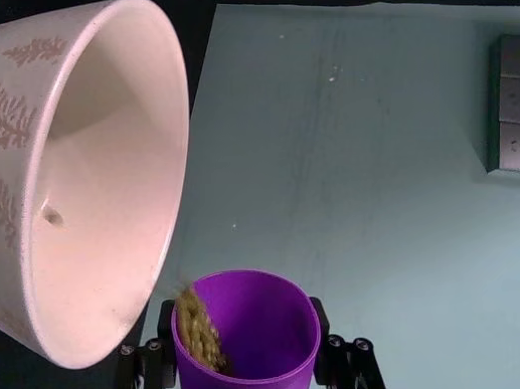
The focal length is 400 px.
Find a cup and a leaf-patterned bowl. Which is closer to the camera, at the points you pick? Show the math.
Cup: pixel (244, 334), depth: about 16.6 cm
Leaf-patterned bowl: pixel (54, 179), depth: about 20.8 cm
Depths: 16.6 < 20.8
Closer to the camera: cup
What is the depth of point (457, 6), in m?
0.80
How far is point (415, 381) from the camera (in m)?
0.64
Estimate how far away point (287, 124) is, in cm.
78.8
